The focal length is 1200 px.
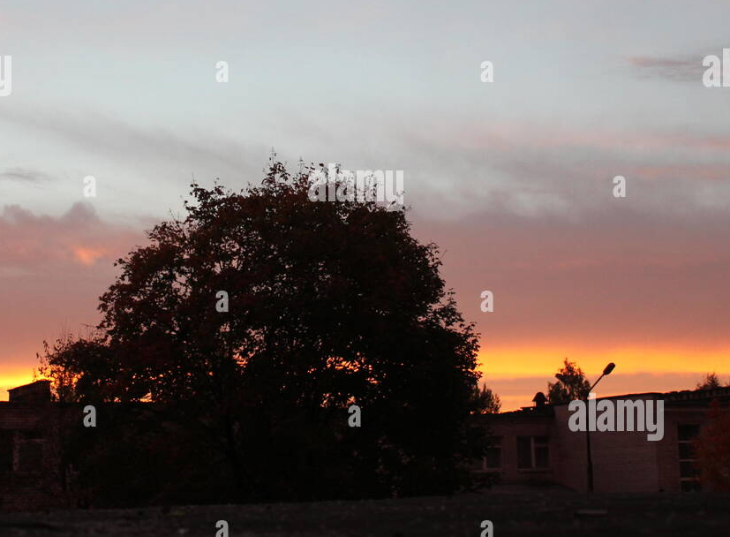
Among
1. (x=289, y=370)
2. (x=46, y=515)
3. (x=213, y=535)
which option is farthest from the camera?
(x=289, y=370)

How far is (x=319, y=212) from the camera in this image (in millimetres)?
49188

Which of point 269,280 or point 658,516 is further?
point 269,280

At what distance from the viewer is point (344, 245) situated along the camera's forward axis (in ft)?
155

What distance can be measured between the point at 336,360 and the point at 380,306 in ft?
9.31

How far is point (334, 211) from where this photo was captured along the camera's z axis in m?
49.8

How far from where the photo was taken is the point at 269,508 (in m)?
17.9

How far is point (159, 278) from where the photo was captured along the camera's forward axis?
49.4 m

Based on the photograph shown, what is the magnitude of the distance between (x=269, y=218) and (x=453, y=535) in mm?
36891

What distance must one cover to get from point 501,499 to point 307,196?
32.4 meters

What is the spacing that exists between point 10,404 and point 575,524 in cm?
6581

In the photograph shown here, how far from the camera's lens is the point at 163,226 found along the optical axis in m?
51.0

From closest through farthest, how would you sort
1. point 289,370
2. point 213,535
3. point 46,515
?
1. point 213,535
2. point 46,515
3. point 289,370

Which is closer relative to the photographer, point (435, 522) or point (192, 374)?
point (435, 522)

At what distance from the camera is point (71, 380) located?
56.6m

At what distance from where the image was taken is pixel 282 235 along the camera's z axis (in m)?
48.1

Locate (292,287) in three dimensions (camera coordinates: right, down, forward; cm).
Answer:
(-284, 74, 4706)

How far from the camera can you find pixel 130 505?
4824 centimetres

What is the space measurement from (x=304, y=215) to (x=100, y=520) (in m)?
35.0

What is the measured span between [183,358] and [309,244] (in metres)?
6.60

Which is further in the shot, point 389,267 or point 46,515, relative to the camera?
point 389,267

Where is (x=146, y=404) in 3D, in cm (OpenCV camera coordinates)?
(-877, 545, 4849)

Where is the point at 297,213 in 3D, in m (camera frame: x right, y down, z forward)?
(-2.73, -2.24, 48.81)
